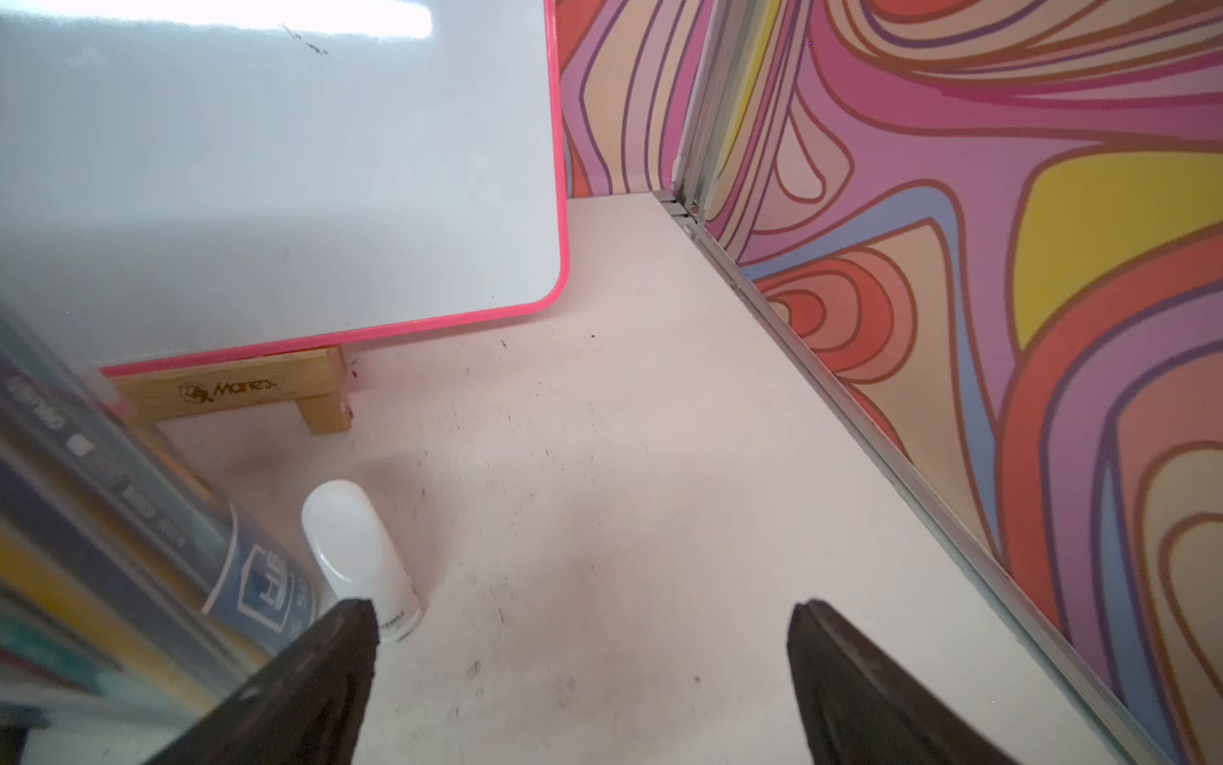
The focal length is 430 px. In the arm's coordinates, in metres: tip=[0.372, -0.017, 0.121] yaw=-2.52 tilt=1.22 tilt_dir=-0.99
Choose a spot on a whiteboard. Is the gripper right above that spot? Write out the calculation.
Whiteboard: at (265, 166)
Where the gripper would land: (569, 711)
Offset right in the image ≈ -0.147 m
Offset up in the image ≈ 0.161 m
Image right, in the arm's axes = (cos(yaw), sin(yaw)) = (cos(-2.52), sin(-2.52)) = (-0.813, -0.582)
Image up, in the arm's axes = (-sin(yaw), cos(yaw)) = (0.582, -0.813)
Move = offset right × image right + offset up × image up = -0.147 × (-0.813, -0.582) + 0.161 × (0.582, -0.813) = (0.213, -0.045) m
Goal = tip + move = (0.372, -0.017) + (0.213, -0.045) = (0.585, -0.062) m
Length of the move = √(0.213² + (-0.045)²) = 0.218 m
Lined up (within 0.02 m)? 0.218 ≥ 0.02, so no
